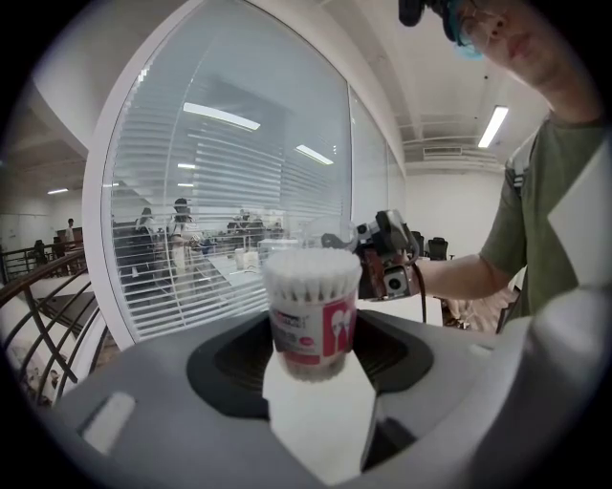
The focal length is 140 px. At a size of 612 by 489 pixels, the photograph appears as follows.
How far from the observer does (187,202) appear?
0.31 meters

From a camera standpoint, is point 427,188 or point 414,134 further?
point 427,188

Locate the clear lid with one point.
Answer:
[330,236]

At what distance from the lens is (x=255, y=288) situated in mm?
498

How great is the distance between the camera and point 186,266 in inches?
12.78

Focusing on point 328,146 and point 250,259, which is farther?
point 328,146

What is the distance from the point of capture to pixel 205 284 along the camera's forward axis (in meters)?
0.37

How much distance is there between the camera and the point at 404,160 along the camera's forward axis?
9.654ft

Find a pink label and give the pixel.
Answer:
(311, 319)

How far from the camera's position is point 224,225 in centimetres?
39.2

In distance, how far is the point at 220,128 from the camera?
12.50 inches

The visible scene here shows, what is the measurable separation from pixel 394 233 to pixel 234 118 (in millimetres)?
534

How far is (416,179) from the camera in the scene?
3061 millimetres

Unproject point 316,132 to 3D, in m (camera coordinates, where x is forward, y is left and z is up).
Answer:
(0.606, -0.050, 0.551)

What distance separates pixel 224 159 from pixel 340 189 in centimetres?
64.5

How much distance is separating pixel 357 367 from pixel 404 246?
1.493 ft

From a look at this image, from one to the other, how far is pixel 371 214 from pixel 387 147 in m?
1.24

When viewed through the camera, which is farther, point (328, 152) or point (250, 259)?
point (328, 152)

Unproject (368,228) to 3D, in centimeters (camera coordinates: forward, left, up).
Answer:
(22.7, -10.2, 2.5)
